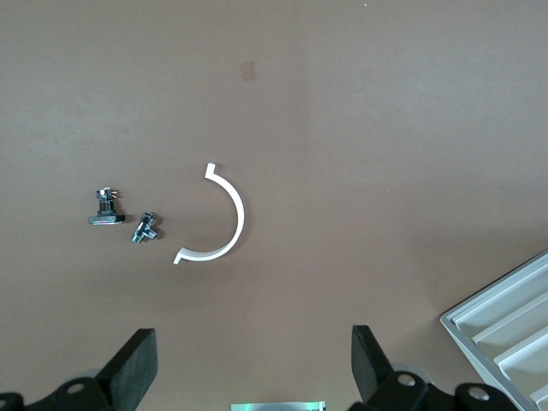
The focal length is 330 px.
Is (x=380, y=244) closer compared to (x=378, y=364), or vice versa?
(x=378, y=364)

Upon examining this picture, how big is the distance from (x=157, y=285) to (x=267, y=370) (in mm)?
272

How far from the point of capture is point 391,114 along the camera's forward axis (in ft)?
1.82

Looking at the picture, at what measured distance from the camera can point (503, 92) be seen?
541 mm

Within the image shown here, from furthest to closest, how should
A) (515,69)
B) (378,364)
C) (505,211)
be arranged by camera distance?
(505,211) → (515,69) → (378,364)

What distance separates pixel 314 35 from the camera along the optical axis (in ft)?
1.75

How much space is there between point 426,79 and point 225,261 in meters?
0.47

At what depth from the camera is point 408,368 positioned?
2.108 feet

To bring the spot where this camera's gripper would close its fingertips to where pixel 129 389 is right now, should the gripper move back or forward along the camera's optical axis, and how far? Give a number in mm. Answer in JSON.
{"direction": "back", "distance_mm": 41}

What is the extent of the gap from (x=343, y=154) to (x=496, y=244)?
32.1 cm

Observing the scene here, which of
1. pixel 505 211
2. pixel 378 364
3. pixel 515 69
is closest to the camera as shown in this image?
pixel 378 364

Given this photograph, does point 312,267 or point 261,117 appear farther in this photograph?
point 312,267

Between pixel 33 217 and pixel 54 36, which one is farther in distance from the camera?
pixel 33 217

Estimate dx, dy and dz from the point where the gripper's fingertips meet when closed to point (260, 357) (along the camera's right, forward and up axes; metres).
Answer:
(-0.021, 0.483, -0.228)

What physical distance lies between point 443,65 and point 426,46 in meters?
0.04

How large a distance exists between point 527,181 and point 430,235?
0.608 feet

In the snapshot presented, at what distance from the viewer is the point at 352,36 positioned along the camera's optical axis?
1.746ft

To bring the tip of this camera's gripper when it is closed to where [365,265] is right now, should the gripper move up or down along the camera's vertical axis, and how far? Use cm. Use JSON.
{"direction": "down", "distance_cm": 4.1}

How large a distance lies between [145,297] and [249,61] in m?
0.47

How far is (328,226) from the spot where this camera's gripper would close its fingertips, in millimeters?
443

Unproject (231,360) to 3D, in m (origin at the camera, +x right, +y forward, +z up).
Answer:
(-0.089, 0.651, -0.299)

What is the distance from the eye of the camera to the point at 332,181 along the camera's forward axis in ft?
1.90

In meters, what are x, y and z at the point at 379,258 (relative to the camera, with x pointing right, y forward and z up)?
(0.187, 0.602, -0.089)

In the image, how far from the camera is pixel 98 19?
53.8cm

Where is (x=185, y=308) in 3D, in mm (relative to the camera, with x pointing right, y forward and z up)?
(-174, 632, -190)

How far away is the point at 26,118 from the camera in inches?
22.55

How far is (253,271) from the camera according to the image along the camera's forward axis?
2.014 ft
